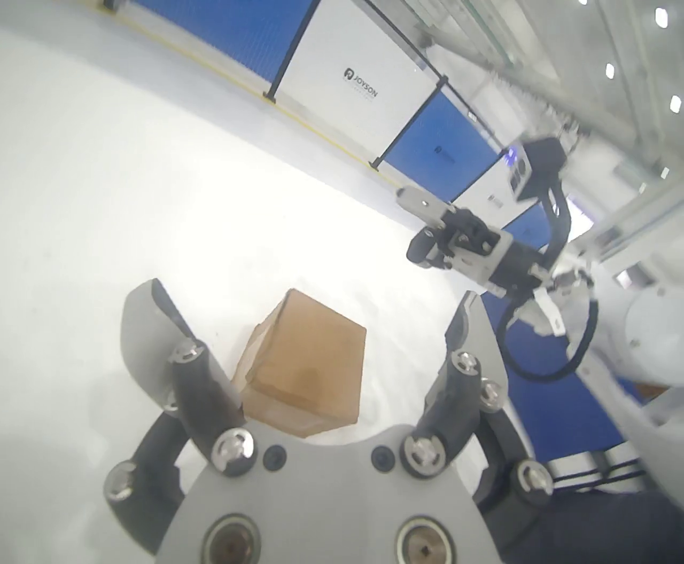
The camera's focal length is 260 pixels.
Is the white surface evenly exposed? No, parts of it are very bright and look washed out.
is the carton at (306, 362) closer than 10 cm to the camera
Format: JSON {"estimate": false}
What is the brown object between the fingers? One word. Box
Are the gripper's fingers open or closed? The gripper's fingers are open.
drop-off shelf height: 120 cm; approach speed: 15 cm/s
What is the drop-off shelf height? 120 cm
